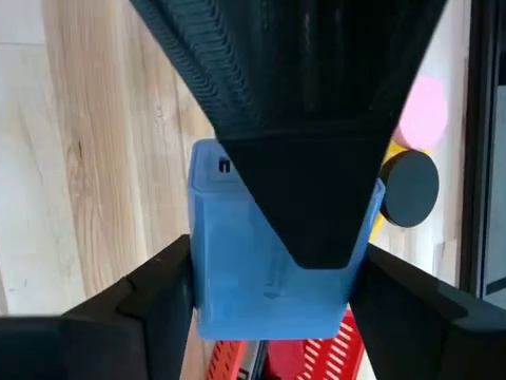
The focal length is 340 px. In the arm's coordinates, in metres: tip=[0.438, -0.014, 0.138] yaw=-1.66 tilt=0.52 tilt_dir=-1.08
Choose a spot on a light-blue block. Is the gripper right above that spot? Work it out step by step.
Light-blue block: pixel (264, 268)
Where the gripper would land: (272, 251)
Error right in the picture ≈ -0.015 m
Error up in the picture ≈ 0.003 m
Picture right, in the arm's axes = (cos(yaw), sin(yaw)) = (cos(-1.66), sin(-1.66)) = (-0.089, -0.996)
Picture up, in the arm's axes = (-sin(yaw), cos(yaw)) = (0.996, -0.089)
Move = error right * picture right + error up * picture up = -0.015 * (-0.089, -0.996) + 0.003 * (0.996, -0.089) = (0.004, 0.015) m
New position = tip + move = (0.438, -0.014) + (0.004, 0.015) = (0.442, 0.001) m
Length of the move = sqrt(0.004^2 + 0.015^2) = 0.016 m
Lined up (within 0.02 m)? 0.016 < 0.02, so yes
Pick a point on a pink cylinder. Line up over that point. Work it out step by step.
Pink cylinder: pixel (422, 111)
Where the gripper would land: (272, 251)
Error right in the picture ≈ 0.125 m
Error up in the picture ≈ 0.058 m
Picture right, in the arm's axes = (cos(yaw), sin(yaw)) = (cos(-1.66), sin(-1.66)) = (-0.089, -0.996)
Picture up, in the arm's axes = (-sin(yaw), cos(yaw)) = (0.996, -0.089)
Move = error right * picture right + error up * picture up = 0.125 * (-0.089, -0.996) + 0.058 * (0.996, -0.089) = (0.047, -0.130) m
New position = tip + move = (0.438, -0.014) + (0.047, -0.130) = (0.485, -0.144) m
Length of the move = sqrt(0.047^2 + (-0.130)^2) = 0.138 m
Lined up to begin with (within 0.02 m)? 0.138 >= 0.02, so no
